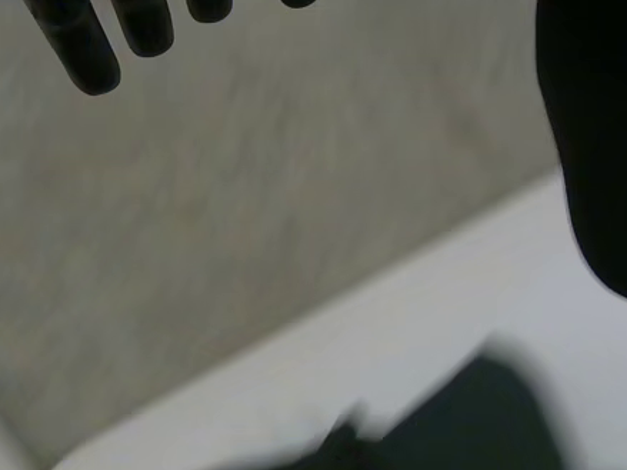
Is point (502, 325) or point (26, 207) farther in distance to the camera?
point (26, 207)

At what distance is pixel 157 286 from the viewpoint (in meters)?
0.595

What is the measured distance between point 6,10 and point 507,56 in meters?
0.530

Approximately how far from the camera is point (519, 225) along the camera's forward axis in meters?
0.591

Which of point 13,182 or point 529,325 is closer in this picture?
point 529,325

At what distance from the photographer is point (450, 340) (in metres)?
0.454

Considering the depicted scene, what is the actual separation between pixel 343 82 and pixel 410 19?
4.09 inches

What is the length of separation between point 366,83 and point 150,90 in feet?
0.749

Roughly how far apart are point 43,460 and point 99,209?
0.273m

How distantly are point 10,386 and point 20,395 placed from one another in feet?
0.044

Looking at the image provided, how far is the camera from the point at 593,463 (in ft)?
0.960

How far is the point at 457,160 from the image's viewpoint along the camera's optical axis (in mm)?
654

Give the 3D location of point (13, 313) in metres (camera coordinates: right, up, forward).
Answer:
(-0.301, -0.079, 0.565)

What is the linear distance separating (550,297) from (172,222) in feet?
1.212

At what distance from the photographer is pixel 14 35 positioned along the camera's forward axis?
1.694 feet

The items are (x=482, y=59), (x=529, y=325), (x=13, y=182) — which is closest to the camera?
(x=529, y=325)

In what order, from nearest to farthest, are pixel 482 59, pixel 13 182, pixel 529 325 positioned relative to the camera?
pixel 529 325
pixel 13 182
pixel 482 59

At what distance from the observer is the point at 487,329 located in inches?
17.47

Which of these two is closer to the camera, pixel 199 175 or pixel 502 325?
pixel 502 325

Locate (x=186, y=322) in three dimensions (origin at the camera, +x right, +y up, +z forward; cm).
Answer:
(-13.7, -9.4, 61.0)

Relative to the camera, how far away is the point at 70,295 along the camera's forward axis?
1.886 ft

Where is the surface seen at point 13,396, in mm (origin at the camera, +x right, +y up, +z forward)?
(-308, -166, 580)

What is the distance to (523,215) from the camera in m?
0.612
